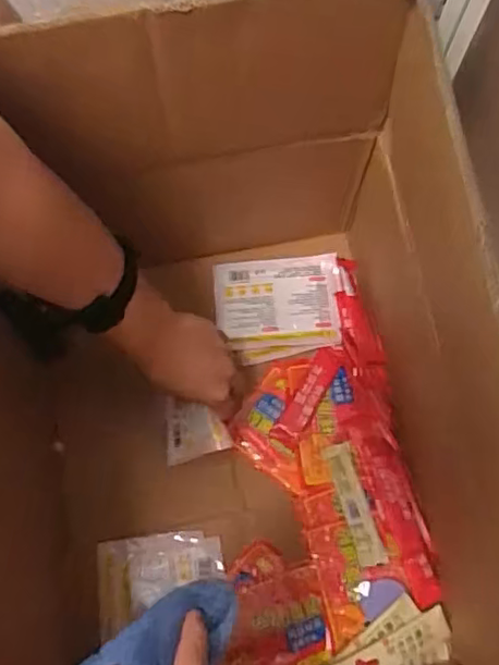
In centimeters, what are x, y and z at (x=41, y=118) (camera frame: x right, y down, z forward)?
(-16.2, -16.8, 50.9)

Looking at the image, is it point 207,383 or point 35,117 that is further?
point 207,383

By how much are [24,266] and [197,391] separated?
0.785ft

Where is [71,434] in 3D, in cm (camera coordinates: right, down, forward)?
(-20.2, 11.6, 75.5)

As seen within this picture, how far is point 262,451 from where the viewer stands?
747 mm

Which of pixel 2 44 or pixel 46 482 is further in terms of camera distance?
pixel 46 482

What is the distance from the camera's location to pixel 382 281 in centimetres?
84.8

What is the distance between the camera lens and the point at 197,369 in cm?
63.5

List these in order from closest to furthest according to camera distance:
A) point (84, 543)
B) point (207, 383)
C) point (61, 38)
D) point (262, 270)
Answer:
point (61, 38) → point (207, 383) → point (84, 543) → point (262, 270)

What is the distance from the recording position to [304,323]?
77.9cm

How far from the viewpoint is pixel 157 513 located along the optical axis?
736 mm

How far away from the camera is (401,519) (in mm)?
711

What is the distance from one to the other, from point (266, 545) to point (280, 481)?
0.228 feet

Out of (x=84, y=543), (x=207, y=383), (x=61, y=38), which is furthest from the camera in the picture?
(x=84, y=543)

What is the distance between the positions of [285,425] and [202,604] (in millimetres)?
369

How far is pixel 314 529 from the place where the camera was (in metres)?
0.720

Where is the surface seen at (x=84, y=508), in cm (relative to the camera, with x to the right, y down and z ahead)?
(-18.0, 19.3, 73.2)

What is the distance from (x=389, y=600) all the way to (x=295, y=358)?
278mm

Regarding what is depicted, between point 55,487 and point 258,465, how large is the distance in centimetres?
22.6

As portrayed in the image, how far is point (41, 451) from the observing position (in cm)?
74.3

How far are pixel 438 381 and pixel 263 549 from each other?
0.263m

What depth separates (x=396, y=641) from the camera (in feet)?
2.203
